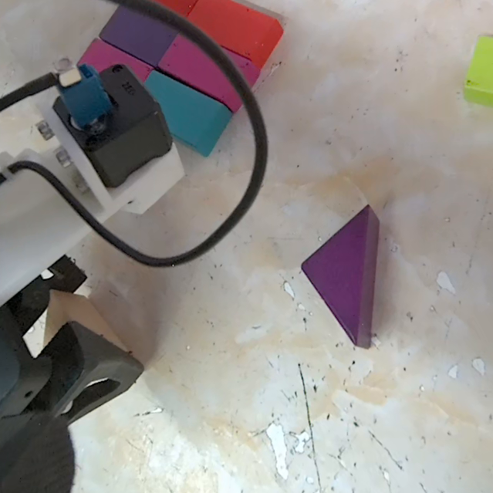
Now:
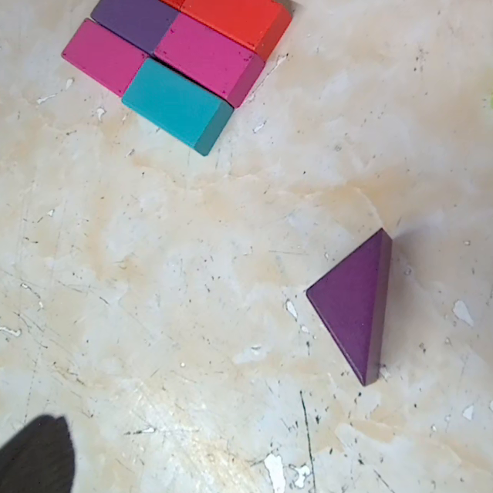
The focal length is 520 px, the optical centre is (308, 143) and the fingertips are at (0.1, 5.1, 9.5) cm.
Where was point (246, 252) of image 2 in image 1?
[246, 240]
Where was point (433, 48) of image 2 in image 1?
[411, 50]
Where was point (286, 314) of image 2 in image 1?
[284, 294]
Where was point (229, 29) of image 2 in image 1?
[227, 42]
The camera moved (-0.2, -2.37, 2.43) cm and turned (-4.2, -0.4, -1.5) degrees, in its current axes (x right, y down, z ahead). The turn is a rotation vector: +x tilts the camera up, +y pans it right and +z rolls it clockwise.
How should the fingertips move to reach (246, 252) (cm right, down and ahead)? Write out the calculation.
In image 1: (246, 240)
Lens distortion: small
Without the rotation = (246, 240) rotated by (4.2, 0.4, 1.5) degrees = (248, 199)
Shift in y = 199 - 252 = -53 px
Pixels from centre = 199 - 143 = 56 px
Depth = (focal length · move down - pixels from centre · move ahead) / shift = (520 · (-2.37) - 56 · 2.43) / (-53) = (-1232.4 - 136.08) / (-53) = -1368.48 / (-53) = 25.8 cm
Right of the camera ≈ -3.1 cm
Down from the camera ≈ 5.1 cm
Offset = (right, down, depth) - fingertips = (-3.1, 5.1, 25.8) - (0.1, 5.1, 9.5) = (-3.2, 0.0, 16.3) cm
Between the fingers? no
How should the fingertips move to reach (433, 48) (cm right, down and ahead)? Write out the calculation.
In image 1: (411, 50)
Lens distortion: small
Without the rotation = (411, 50) rotated by (4.2, 0.4, 1.5) degrees = (419, 13)
Shift in y = 13 - 48 = -35 px
Pixels from centre = 13 - 143 = -130 px
Depth = (focal length · move down - pixels from centre · move ahead) / shift = (520 · (-2.37) - (-130) · 2.43) / (-35) = (-1232.4 - (-315.9)) / (-35) = -916.5 / (-35) = 26.2 cm
Right of the camera ≈ 6.3 cm
Down from the camera ≈ -4.4 cm
Offset = (right, down, depth) - fingertips = (6.3, -4.4, 26.2) - (0.1, 5.1, 9.5) = (6.2, -9.5, 16.7) cm
Between the fingers? no
